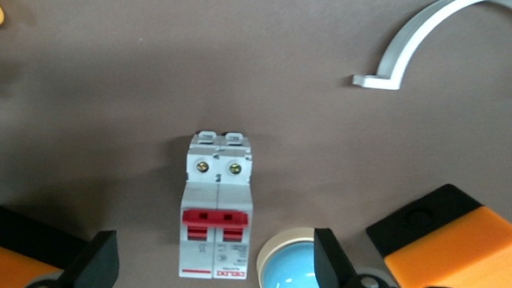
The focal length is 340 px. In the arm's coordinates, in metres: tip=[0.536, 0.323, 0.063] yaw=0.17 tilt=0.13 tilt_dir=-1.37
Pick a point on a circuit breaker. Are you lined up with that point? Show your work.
Circuit breaker: at (218, 217)
Where the gripper would land: (215, 233)
Offset right in the picture: about 0.002 m
Offset up in the picture: about 0.011 m
Picture right, in the arm's axes = (cos(yaw), sin(yaw)) = (cos(0.17), sin(0.17)) = (0.986, 0.169)
Picture up, in the arm's axes = (-sin(yaw), cos(yaw)) = (-0.169, 0.986)
Move = offset right * picture right + offset up * picture up = 0.002 * (0.986, 0.169) + 0.011 * (-0.169, 0.986) = (0.000, 0.011) m
Goal = tip + move = (0.536, 0.323) + (0.000, 0.011) = (0.536, 0.334) m
Length of the move = sqrt(0.000^2 + 0.011^2) = 0.011 m
Lined up (within 0.02 m)? 0.011 < 0.02, so yes
